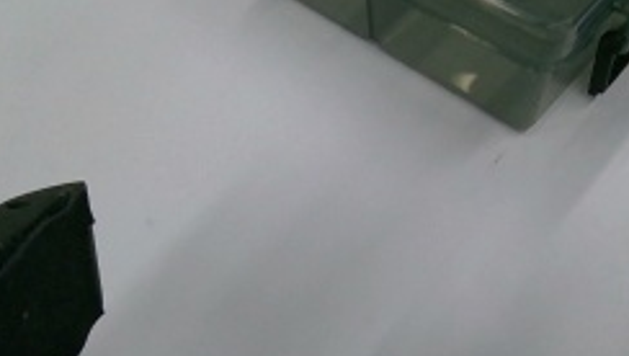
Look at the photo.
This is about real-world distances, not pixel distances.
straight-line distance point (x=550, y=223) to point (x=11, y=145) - 7 in
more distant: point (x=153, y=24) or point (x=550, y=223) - point (x=153, y=24)
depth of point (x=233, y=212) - 7 in
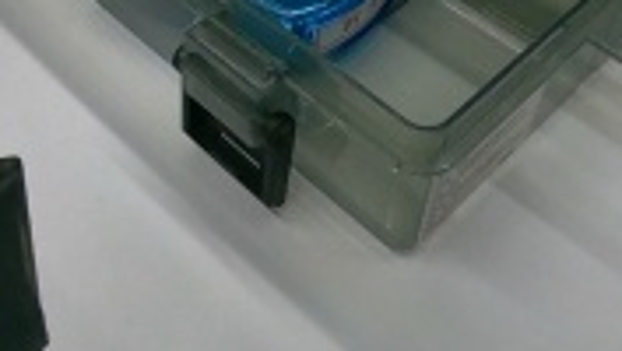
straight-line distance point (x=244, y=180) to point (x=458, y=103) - 2 in
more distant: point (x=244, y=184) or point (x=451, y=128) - point (x=244, y=184)
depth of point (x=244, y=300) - 6 in
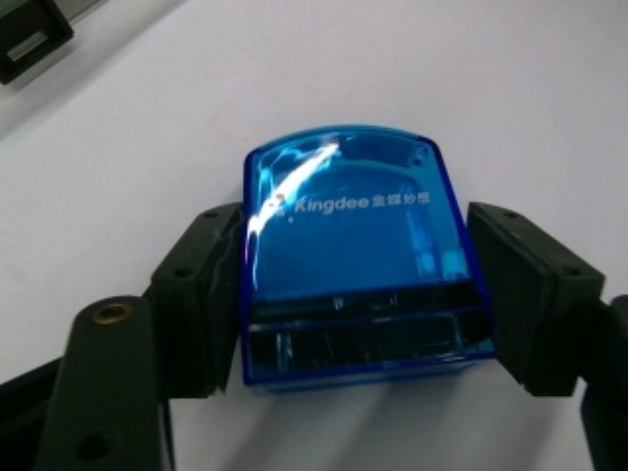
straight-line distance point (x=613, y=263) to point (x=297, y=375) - 4 in
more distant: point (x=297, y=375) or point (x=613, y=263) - point (x=613, y=263)
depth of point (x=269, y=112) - 5 in
